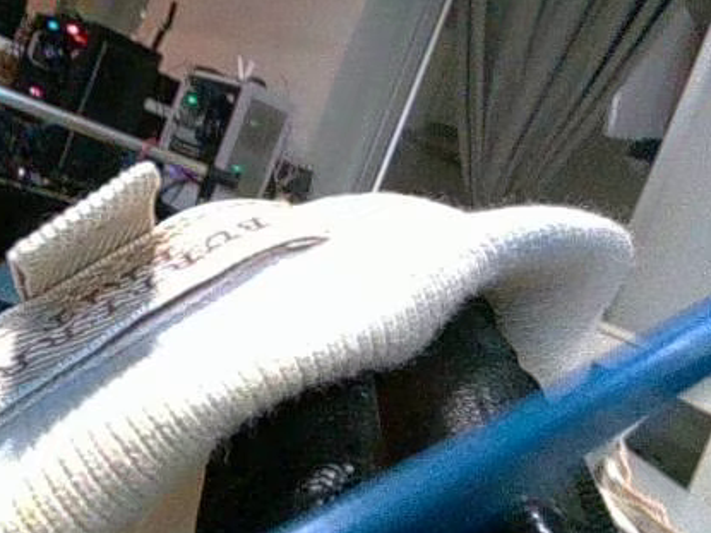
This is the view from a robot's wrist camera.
How far is the shirt collar located at <189, 307> from me, looking through this camera? Roughly is fine. Don't use digits.
=> Three inches.
does the point at <211, 401> sit further than 5 inches away from the lens
=> Nope.
Quick one: depth of the point at <567, 297>? Roughly is fine. Don't use digits.
=> Three inches.
What's the depth of the point at <45, 376> in this frame? Roughly is fine. Don't use digits.
=> Three inches.
